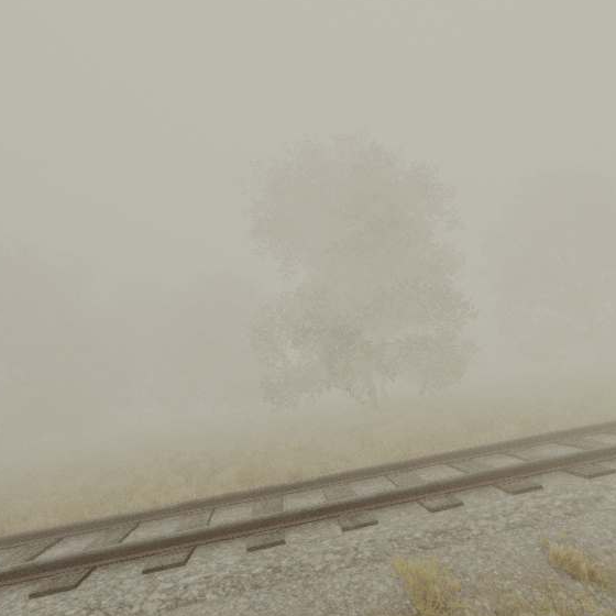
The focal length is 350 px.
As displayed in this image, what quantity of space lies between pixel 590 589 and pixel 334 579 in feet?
7.96

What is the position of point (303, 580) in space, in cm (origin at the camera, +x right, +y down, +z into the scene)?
(-4, 298, 402)

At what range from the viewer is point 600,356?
92.0 ft

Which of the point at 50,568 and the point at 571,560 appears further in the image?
the point at 50,568

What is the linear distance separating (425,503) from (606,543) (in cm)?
201

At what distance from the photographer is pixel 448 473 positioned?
21.0 ft

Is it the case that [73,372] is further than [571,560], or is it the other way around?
[73,372]

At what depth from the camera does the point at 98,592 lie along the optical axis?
13.9ft

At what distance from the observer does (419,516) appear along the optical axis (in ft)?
15.7

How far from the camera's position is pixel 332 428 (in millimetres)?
15842

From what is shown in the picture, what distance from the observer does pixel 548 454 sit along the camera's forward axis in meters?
6.36

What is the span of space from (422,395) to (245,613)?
23615 mm

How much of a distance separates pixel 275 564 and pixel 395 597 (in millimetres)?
1450

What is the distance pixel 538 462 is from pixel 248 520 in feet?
14.7

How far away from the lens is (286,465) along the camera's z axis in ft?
31.2

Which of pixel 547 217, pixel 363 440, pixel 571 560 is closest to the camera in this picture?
pixel 571 560

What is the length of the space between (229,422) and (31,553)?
22982 millimetres

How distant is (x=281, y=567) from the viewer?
4.21m

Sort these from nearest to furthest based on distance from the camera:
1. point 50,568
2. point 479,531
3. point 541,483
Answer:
point 479,531, point 50,568, point 541,483

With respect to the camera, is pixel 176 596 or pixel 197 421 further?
pixel 197 421

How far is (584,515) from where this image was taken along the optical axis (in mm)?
4400
